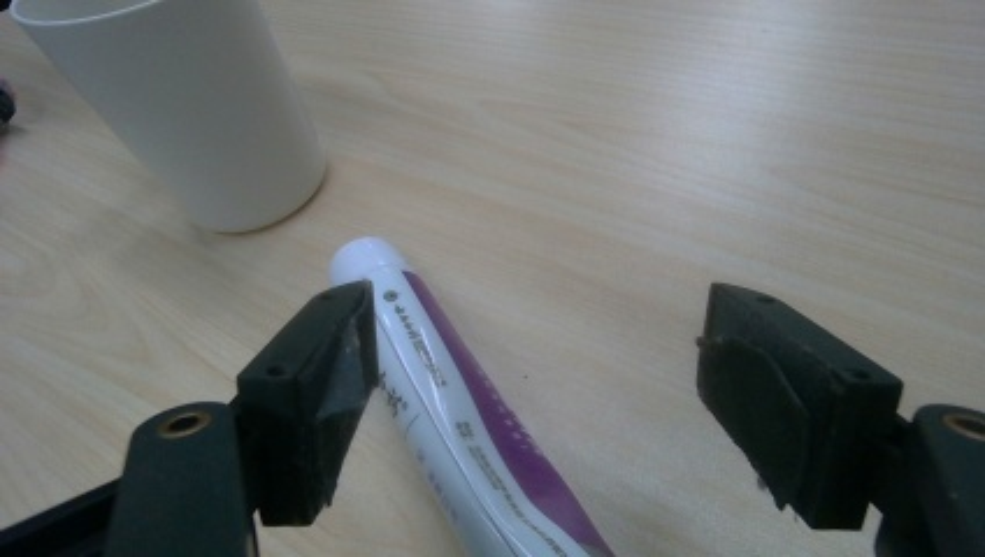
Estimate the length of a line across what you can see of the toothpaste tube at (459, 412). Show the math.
True span ≈ 2.8 cm
Opposite edges: (411, 447), (494, 388)
Span in pixels = sqrt((494 - 411)^2 + (447 - 388)^2) = 102 px
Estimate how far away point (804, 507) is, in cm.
7.3
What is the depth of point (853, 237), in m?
0.182
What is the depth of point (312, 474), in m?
0.070
